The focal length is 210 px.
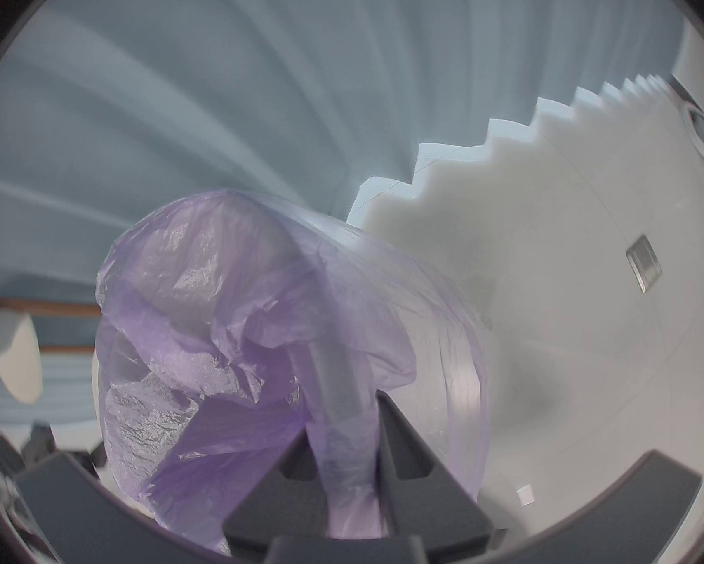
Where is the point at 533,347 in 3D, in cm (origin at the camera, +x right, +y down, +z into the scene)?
(40.7, 14.4, 37.4)

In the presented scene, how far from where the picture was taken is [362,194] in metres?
0.568

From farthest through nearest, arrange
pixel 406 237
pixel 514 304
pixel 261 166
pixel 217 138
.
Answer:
pixel 406 237 > pixel 514 304 > pixel 261 166 > pixel 217 138

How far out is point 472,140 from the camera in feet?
1.422

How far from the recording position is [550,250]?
0.378 metres

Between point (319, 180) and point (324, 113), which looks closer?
point (324, 113)

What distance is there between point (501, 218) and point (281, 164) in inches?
19.19

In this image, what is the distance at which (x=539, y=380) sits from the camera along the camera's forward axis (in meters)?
0.356

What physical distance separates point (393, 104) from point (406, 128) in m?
0.077

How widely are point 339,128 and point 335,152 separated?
0.062 metres

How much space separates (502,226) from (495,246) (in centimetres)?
5.4

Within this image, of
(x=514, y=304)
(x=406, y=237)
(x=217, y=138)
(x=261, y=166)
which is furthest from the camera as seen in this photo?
(x=406, y=237)

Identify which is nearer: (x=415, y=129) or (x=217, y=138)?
(x=217, y=138)

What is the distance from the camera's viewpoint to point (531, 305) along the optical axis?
1.257 feet

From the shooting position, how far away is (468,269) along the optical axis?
17.48 inches

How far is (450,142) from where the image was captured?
1.512 feet

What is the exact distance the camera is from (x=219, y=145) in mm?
243

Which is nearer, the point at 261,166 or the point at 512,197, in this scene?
the point at 261,166

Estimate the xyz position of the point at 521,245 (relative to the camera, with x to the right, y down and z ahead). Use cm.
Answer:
(38.8, -8.8, 40.4)

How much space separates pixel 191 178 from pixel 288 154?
17.6 cm

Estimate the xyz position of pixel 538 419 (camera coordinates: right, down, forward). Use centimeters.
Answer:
(43.4, 31.7, 33.4)

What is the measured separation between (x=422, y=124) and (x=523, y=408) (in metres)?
0.700

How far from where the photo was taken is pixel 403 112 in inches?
14.15
